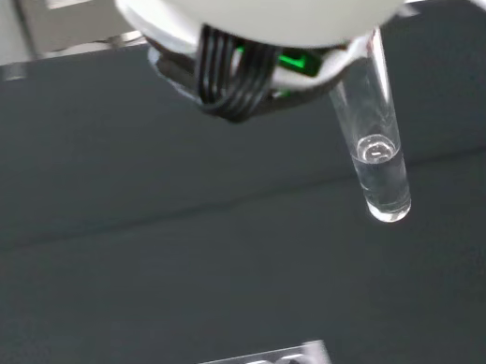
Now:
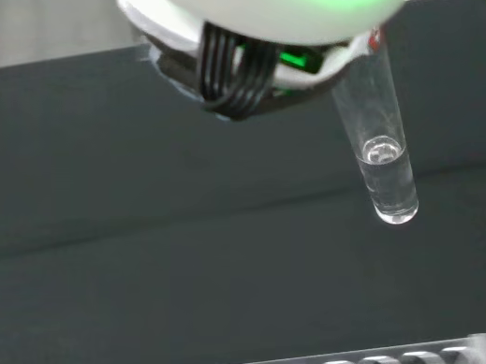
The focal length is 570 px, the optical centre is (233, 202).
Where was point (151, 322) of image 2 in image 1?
[8, 347]
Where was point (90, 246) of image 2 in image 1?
out of view
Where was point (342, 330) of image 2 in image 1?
[202, 345]
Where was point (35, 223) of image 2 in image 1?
out of view
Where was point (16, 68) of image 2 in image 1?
out of view
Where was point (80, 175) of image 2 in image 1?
out of view
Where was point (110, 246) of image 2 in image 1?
out of view
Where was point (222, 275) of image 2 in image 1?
[88, 295]
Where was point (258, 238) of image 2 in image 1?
[129, 256]
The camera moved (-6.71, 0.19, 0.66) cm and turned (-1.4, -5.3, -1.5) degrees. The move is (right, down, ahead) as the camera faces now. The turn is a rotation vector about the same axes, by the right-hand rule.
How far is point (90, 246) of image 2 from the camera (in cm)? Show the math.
Same point in image 1: out of view, so can't triangulate
Depth: about 50.2 cm
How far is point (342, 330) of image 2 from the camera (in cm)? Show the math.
Same point in image 1: (202, 345)
Lens distortion: small
Corrected for the turn = (202, 345) rotated by (1.4, 5.3, 1.5) degrees = (251, 330)
Shift in x = 251 - 342 = -91 px
Pixels from centre = 251 - 233 = 18 px
Depth = (focal length * move right - pixels from centre * move ahead) / shift = (570 * (-6.71) - 18 * 0.66) / (-91) = (-3824.7 - 11.88) / (-91) = -3836.58 / (-91) = 42.2 cm
